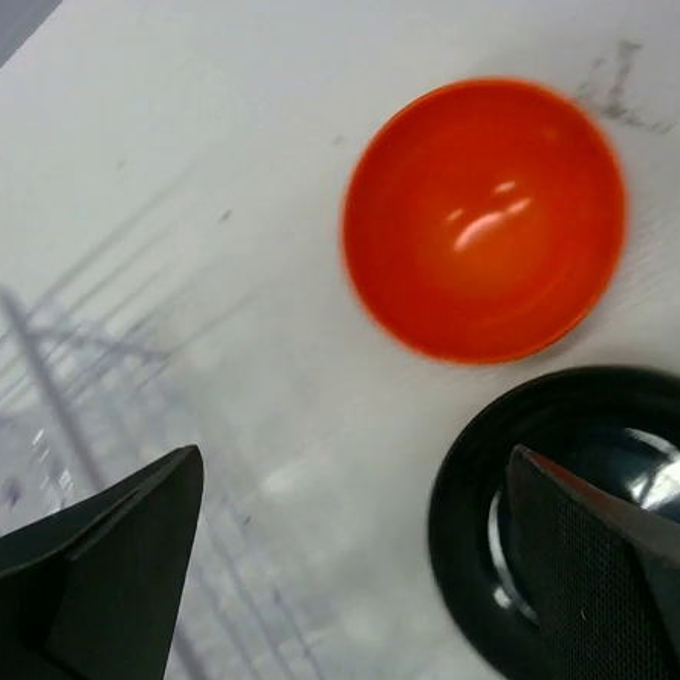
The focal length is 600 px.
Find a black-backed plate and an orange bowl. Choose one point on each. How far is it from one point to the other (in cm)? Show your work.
Black-backed plate: at (644, 434), depth ≈ 24.2 cm
Orange bowl: at (485, 222), depth ≈ 26.2 cm
Gap in the image plane ≈ 10.9 cm
Depth gap = 26.2 − 24.2 = 2.0 cm
Straight-line distance = √(gap in the image plane² + depth gap²) = √(10.9² + 2.0²) = 11.1 cm
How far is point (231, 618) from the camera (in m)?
0.342
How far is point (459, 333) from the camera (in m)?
0.253
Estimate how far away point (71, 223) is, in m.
0.376
